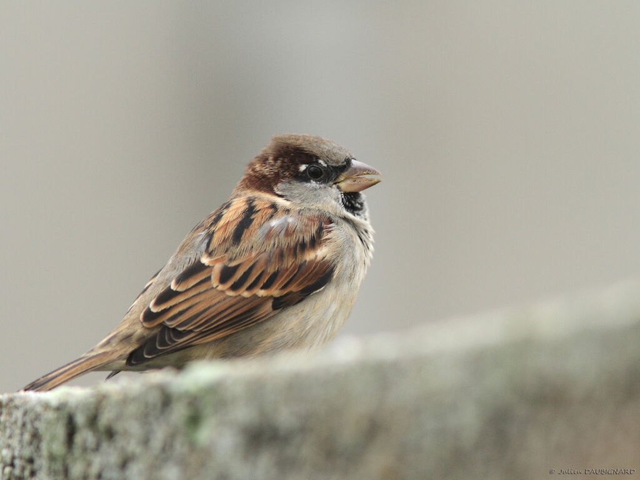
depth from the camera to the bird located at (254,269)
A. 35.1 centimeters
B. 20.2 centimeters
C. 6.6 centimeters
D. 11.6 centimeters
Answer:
A. 35.1 centimeters
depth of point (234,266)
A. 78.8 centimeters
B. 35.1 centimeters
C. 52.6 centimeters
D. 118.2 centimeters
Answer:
B. 35.1 centimeters
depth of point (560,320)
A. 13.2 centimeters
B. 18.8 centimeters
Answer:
B. 18.8 centimeters
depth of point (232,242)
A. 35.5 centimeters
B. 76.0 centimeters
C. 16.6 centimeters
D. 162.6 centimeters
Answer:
A. 35.5 centimeters
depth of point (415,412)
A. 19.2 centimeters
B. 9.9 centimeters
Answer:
A. 19.2 centimeters
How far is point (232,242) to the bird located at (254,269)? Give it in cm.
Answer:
1.2 centimeters
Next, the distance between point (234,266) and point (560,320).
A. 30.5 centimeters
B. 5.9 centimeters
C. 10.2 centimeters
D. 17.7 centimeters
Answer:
D. 17.7 centimeters
